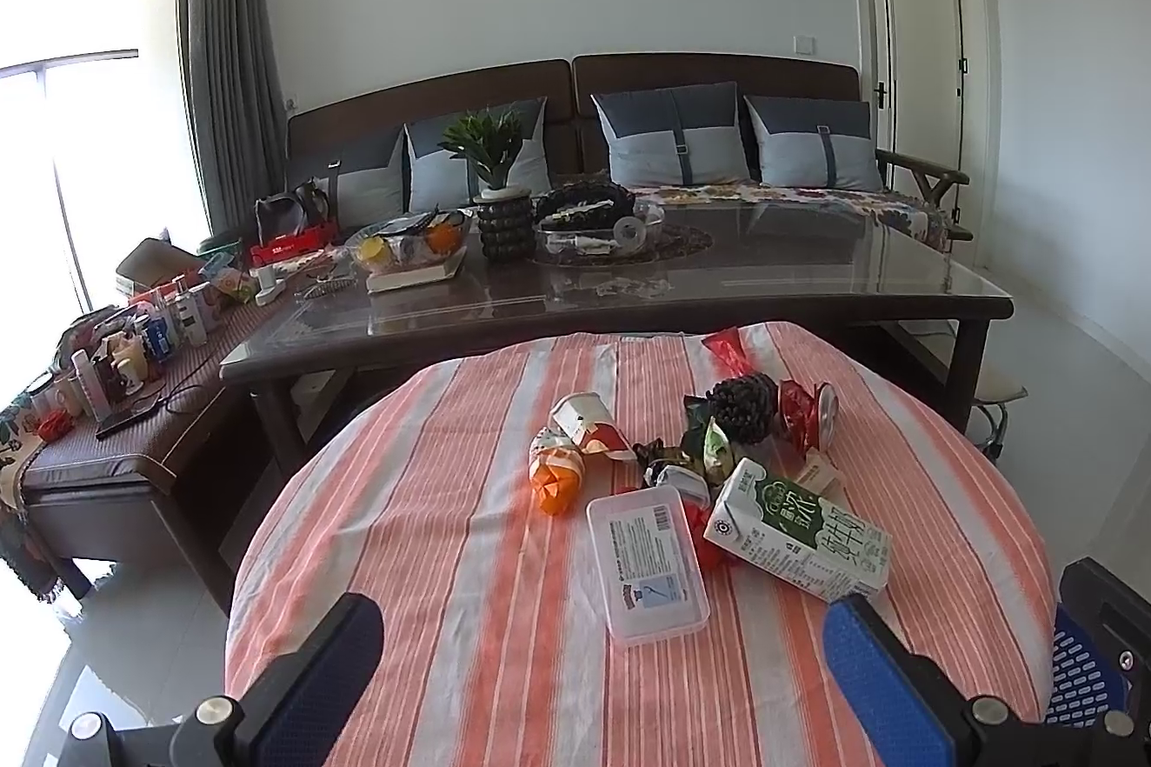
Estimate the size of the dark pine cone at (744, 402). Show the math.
Actual span ≈ 5.2 cm
Opposite edges: (738, 378), (754, 444)
Apparent span = √((754 − 738)² + (444 − 378)²) = 68 px
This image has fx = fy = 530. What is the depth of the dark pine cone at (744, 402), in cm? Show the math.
Distance = focal length × actual span ÷ apparent span = 530 × 5.2 ÷ 68 = 40.5 cm
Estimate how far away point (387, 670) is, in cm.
29.1
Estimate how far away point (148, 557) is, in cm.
106.0
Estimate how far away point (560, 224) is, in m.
0.828
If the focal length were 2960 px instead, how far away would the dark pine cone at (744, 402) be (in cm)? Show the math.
Distance = focal length × actual span ÷ apparent span = 2960 × 5.2 ÷ 68 = 226.4 cm
